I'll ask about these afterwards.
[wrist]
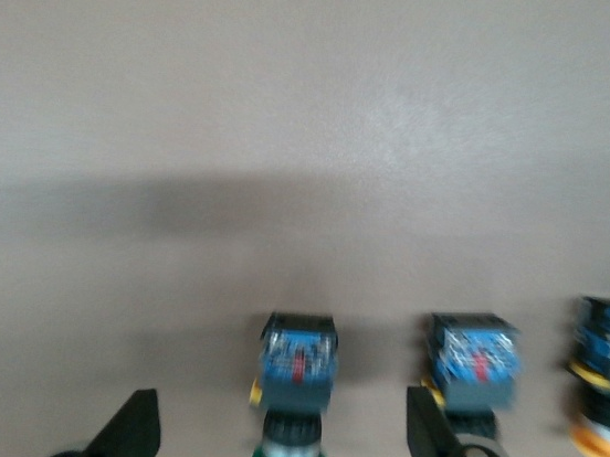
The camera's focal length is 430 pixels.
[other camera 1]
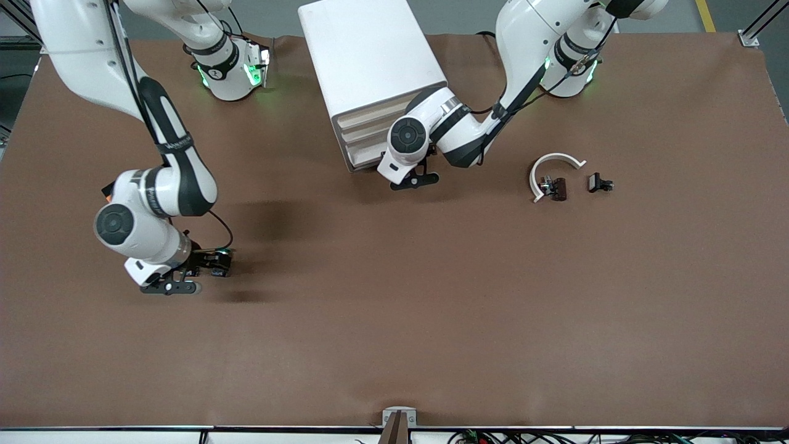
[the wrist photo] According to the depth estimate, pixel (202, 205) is 8 in from the camera.
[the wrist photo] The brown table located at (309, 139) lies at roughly 8 in from the camera.
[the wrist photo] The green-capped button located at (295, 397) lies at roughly 7 in from the camera.
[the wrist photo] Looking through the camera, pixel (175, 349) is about 9 in away.
